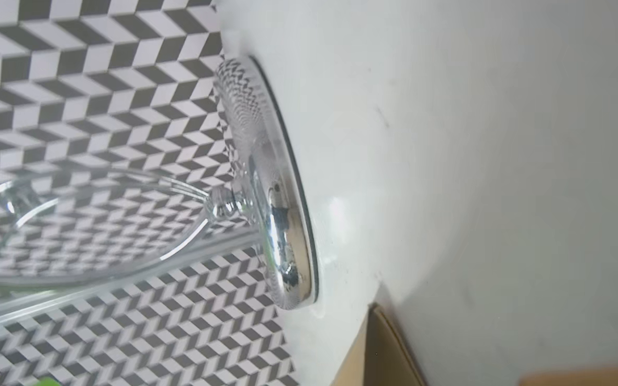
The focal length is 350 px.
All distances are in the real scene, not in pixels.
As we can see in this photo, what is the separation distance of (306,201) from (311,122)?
1.81 inches

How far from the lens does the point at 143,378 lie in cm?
58.3

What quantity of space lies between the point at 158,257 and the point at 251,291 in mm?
182

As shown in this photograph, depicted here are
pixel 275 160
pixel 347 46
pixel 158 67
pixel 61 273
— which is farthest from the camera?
pixel 61 273

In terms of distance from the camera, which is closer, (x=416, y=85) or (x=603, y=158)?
(x=603, y=158)

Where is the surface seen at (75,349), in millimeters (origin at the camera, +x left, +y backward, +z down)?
(384, -599, 244)

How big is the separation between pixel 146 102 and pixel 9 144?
14.4cm

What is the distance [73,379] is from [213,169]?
38.9 centimetres

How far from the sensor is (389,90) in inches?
2.93

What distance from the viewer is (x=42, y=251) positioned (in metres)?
0.589

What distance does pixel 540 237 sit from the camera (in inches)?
1.76

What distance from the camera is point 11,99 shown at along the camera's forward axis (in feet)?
1.198

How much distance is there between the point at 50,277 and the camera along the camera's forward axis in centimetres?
63.5

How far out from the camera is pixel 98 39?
13.77 inches

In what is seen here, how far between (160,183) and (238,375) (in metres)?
0.324

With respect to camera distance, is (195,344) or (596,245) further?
(195,344)

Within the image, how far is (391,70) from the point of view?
0.235 feet

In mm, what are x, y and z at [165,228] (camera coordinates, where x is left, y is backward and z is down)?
(262, -670, 64)

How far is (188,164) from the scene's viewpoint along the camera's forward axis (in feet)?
1.780

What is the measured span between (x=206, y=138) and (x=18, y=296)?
0.427m

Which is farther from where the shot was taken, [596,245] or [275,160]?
[275,160]

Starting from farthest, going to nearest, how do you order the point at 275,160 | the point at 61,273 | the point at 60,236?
the point at 61,273 → the point at 60,236 → the point at 275,160

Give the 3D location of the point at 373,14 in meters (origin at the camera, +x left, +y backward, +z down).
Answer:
(-0.014, -0.074, -0.034)
